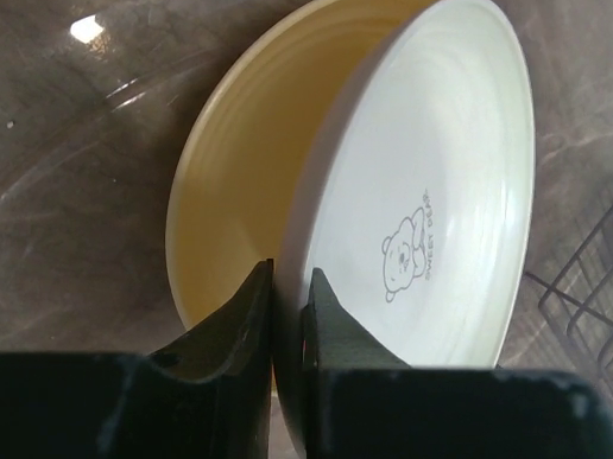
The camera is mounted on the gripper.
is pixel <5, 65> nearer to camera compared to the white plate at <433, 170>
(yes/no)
yes

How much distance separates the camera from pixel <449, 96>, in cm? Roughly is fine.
18 cm

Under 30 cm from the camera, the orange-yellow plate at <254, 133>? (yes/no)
yes

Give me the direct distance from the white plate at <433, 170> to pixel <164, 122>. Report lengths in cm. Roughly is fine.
11 cm

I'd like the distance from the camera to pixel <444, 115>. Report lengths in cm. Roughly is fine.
18 cm

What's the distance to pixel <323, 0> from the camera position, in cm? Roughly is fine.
16 cm

